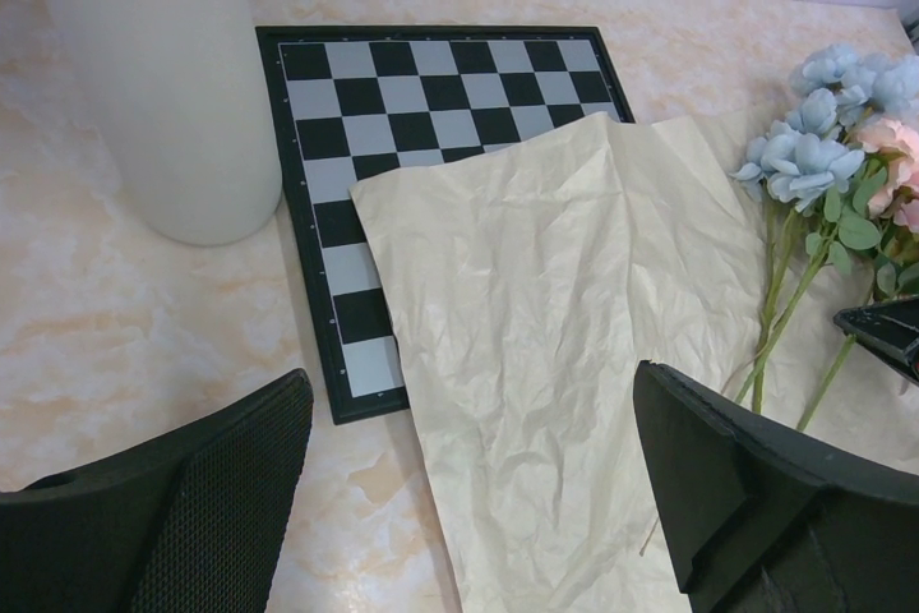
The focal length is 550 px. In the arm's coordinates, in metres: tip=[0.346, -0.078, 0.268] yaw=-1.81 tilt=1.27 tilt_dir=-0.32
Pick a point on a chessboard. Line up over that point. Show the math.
Chessboard: at (397, 96)
Spot straight below the gripper: (381, 470)
Error right in the image ≈ -0.012 m (measured parallel to the ground, though from here the point appears right of the landing spot)
Error up in the image ≈ 0.288 m
Image right, in the arm's axes = (cos(yaw), sin(yaw)) = (cos(-1.81), sin(-1.81)) = (-0.237, -0.972)
Image up, in the arm's axes = (-sin(yaw), cos(yaw)) = (0.972, -0.237)
Move = error right × image right + error up × image up = -0.012 × (-0.237, -0.972) + 0.288 × (0.972, -0.237) = (0.283, -0.057) m
Target = tip + move = (0.346, -0.078) + (0.283, -0.057) = (0.629, -0.135) m
Length of the move = √(0.283² + (-0.057)²) = 0.289 m
Already lined up (within 0.02 m)? 0.289 ≥ 0.02, so no
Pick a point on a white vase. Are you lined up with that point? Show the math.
White vase: at (165, 56)
Spot straight below the gripper: (381, 470)
Error right in the image ≈ -0.121 m
Error up in the image ≈ 0.145 m
Image right, in the arm's axes = (cos(yaw), sin(yaw)) = (cos(-1.81), sin(-1.81)) = (-0.237, -0.972)
Image up, in the arm's axes = (-sin(yaw), cos(yaw)) = (0.972, -0.237)
Move = error right × image right + error up × image up = -0.121 × (-0.237, -0.972) + 0.145 × (0.972, -0.237) = (0.170, 0.083) m
Target = tip + move = (0.346, -0.078) + (0.170, 0.083) = (0.516, 0.005) m
Length of the move = √(0.170² + 0.083²) = 0.189 m
Lined up (within 0.02 m)? 0.189 ≥ 0.02, so no
